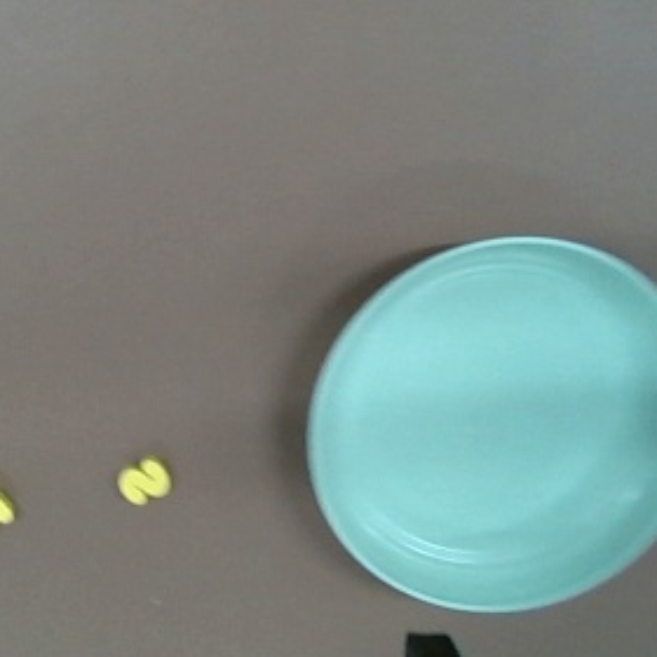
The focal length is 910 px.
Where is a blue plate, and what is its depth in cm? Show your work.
Position in the image: (508, 435)
Opposite edges: (508, 240), (508, 608)
Span in the image = 608 - 240 = 368 px
Real span ≈ 19.6 cm
Distance = focal length × real span / span in the image = 910 × 19.6 / 368 = 48.5 cm
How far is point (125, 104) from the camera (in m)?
0.43
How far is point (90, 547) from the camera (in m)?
0.49
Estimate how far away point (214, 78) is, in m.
0.43
